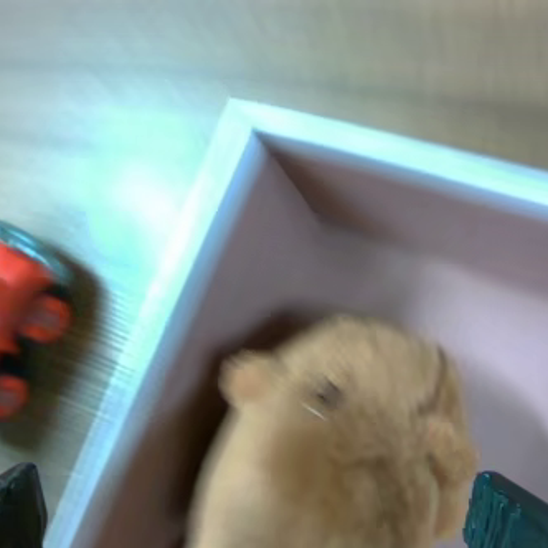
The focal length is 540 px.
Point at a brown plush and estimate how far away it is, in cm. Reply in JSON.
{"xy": [339, 472], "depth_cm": 13.2}
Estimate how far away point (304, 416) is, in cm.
13.6
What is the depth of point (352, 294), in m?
0.222
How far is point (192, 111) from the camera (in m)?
0.270
